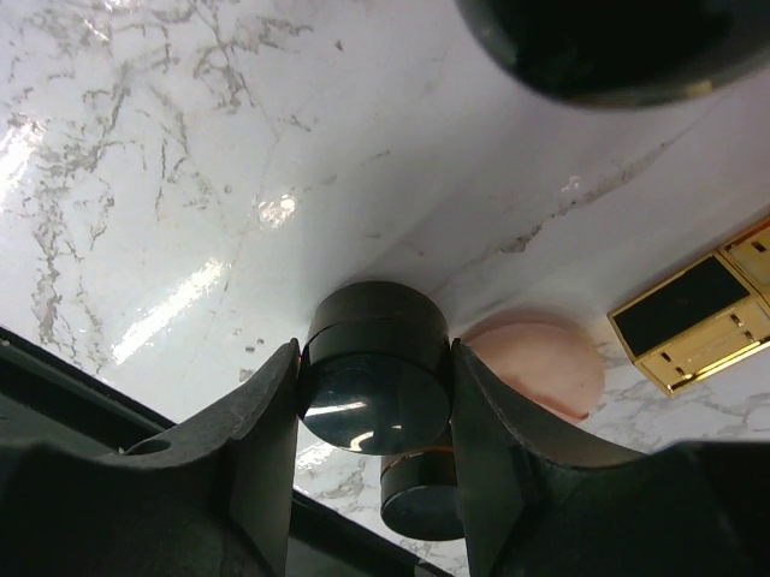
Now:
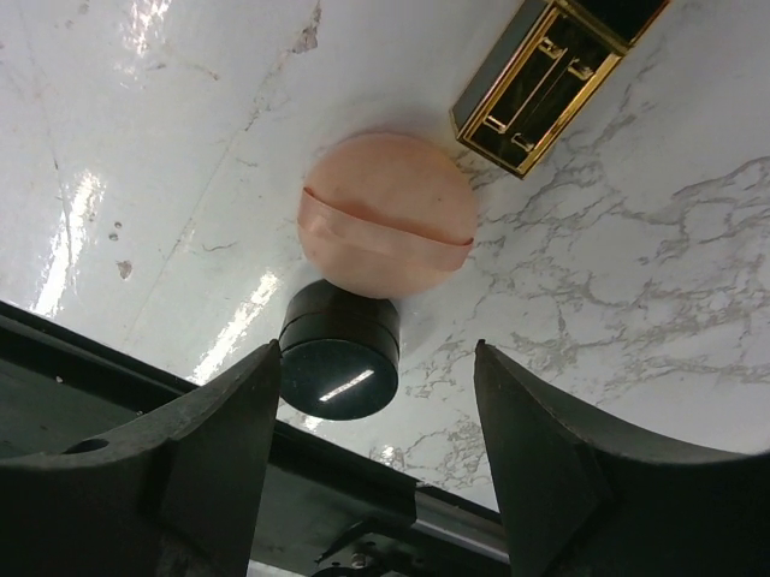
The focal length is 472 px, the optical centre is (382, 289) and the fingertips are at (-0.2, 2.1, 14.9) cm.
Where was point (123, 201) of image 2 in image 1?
[275, 325]
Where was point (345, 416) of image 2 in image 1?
[420, 537]
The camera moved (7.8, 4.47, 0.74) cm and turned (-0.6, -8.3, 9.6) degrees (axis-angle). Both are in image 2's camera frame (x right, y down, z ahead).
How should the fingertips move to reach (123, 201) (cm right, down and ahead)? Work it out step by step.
In image 1: (275, 325)
Lens distortion: small
Without the rotation = (275, 325) rotated by (0.6, 8.3, -9.6) degrees = (352, 331)
Parallax in x = 352 − 123 = 229 px
Pixels from centre = 352 − 382 = -30 px
Depth = (focal length × move right − pixels from centre × move ahead) / parallax = (472 × 7.8 − (-30) × 0.74) / 229 = (3681.6 − (-22.2)) / 229 = 3703.8 / 229 = 16.2 cm
Right of the camera = (x − centre x) × depth / focal length = (123 − 382) × 16.2 / 472 = -8.9 cm
Down from the camera = (y − centre y) × depth / focal length = (201 − 289) × 16.2 / 472 = -3.0 cm
From the fingertips = (right, down, depth) − fingertips = (-8.9, -3.0, 16.2) − (-0.2, 2.1, 14.9) = (-8.7, -5.1, 1.3) cm
Would the fingertips close on that exact spot? no
